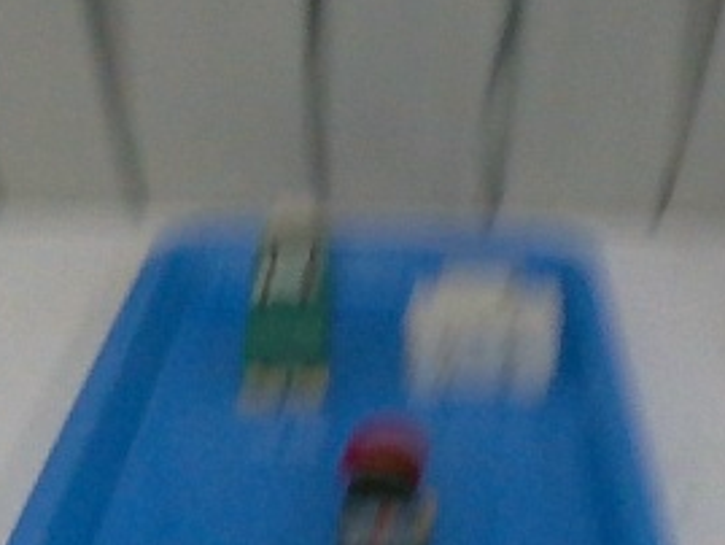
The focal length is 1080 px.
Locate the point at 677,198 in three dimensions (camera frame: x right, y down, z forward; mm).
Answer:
(206, -47, 717)

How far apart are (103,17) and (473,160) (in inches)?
9.53

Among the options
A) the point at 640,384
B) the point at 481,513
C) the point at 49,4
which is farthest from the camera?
the point at 49,4

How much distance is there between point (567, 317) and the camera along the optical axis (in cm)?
61.2

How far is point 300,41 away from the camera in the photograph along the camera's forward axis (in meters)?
0.664

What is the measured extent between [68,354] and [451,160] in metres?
0.271

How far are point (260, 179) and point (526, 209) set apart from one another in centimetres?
17.7

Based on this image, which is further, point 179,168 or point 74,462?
point 179,168

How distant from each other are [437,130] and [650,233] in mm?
164

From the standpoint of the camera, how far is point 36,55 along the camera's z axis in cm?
67.4

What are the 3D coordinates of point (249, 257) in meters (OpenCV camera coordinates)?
(-0.070, -0.008, 0.671)

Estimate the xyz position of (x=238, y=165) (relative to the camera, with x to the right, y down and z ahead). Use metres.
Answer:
(-0.080, -0.067, 0.712)

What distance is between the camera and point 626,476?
18.32 inches

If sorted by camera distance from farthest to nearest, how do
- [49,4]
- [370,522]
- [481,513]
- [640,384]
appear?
[49,4]
[640,384]
[481,513]
[370,522]

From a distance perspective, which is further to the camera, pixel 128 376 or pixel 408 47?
pixel 408 47

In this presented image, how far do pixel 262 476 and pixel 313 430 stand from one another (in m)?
0.044

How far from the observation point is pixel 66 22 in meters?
0.662

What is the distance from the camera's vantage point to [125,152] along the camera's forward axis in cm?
70.8

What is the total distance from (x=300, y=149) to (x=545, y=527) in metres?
0.320

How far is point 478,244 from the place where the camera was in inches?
26.08

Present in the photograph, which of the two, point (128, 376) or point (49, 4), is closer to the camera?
point (128, 376)

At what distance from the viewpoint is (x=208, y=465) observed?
20.36 inches

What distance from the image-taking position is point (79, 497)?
464 mm
